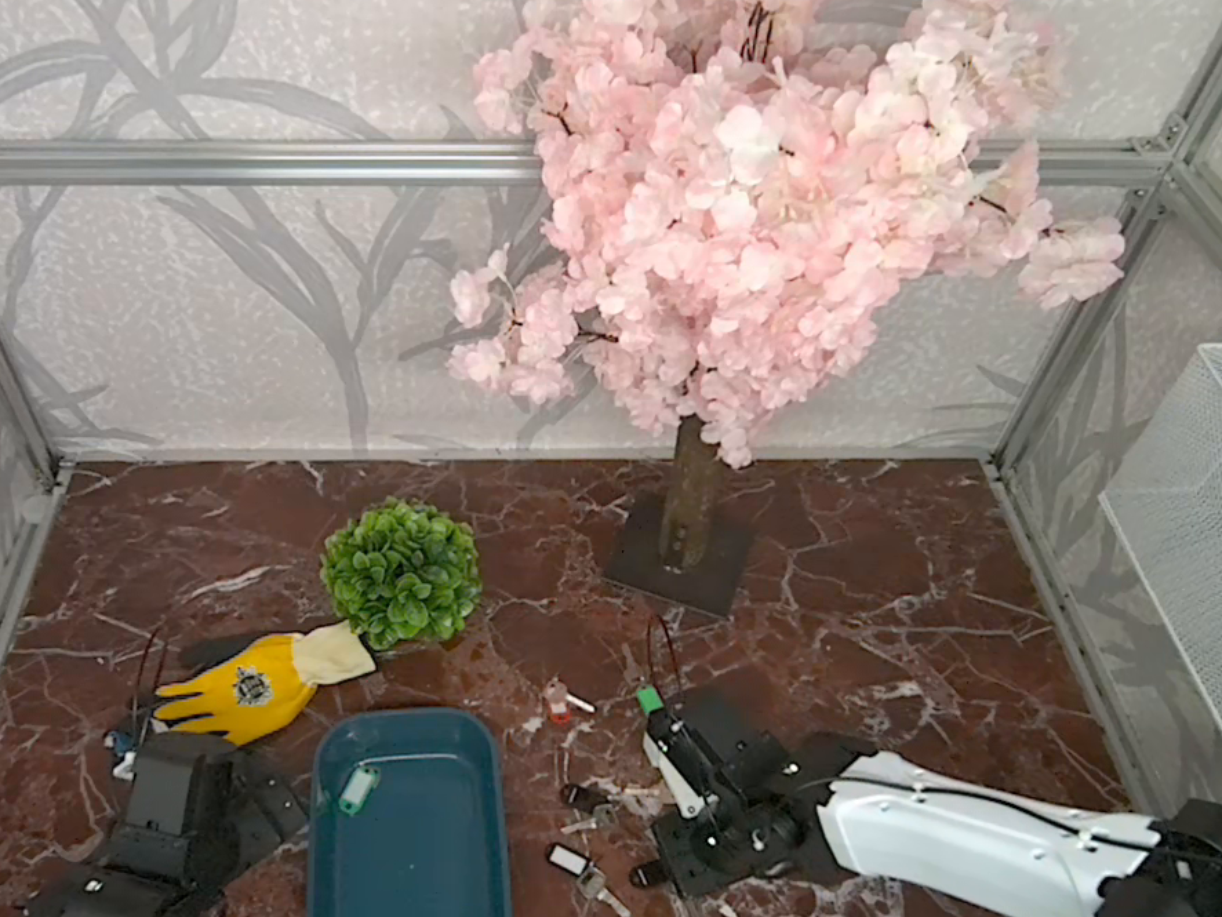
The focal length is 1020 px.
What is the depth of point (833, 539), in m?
1.15
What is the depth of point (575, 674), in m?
1.03
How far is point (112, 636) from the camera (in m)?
1.07
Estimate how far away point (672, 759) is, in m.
0.74
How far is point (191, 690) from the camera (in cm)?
99.6
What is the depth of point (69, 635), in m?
1.07
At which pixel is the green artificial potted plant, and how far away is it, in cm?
(403, 571), 95.3 cm
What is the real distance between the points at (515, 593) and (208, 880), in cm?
51.2
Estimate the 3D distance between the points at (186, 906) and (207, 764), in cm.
8.8
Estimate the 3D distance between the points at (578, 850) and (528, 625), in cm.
25.5
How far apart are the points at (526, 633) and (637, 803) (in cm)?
21.5
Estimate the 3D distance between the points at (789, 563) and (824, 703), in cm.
18.1
